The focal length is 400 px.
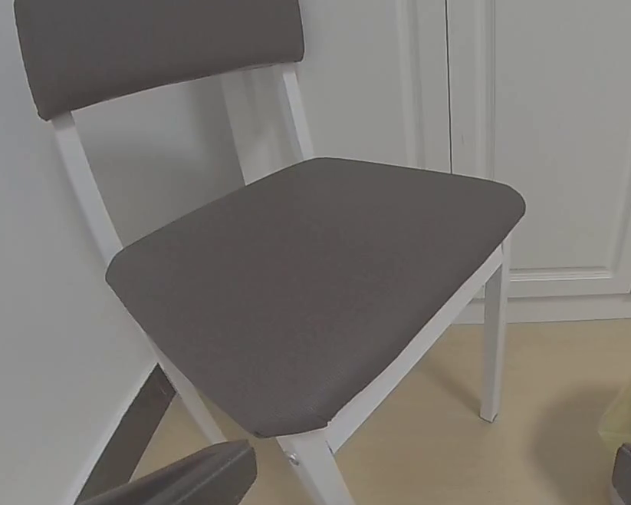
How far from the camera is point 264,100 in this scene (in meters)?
0.690

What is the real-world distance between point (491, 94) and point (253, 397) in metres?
0.570

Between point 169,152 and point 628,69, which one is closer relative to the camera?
point 628,69

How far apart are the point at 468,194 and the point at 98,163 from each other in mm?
639

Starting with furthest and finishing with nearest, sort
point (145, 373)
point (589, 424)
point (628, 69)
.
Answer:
point (145, 373), point (589, 424), point (628, 69)

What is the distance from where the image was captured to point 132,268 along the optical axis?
438mm

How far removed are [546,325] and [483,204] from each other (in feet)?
1.801

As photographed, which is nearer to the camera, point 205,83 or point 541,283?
point 541,283

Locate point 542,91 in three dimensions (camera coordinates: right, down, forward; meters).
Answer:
(0.351, -0.266, 0.539)

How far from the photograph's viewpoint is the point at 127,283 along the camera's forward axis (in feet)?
1.362

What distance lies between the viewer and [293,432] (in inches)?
9.23

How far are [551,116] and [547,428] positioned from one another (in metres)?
0.547

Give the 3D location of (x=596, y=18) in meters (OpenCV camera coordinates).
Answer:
(0.405, -0.372, 0.450)

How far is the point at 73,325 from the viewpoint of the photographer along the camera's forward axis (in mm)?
646

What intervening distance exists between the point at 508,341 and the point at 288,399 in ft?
2.275

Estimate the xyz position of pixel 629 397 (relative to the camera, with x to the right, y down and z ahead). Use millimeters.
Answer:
(362, 179, 356)

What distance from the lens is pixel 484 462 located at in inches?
22.15

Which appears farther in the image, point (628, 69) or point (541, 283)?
point (541, 283)

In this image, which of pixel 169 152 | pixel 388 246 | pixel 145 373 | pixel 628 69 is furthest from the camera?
pixel 169 152

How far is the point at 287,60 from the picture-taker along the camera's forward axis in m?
0.591

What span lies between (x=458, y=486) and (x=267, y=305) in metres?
0.465

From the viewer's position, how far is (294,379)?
25.3cm

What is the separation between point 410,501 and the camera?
54.6cm
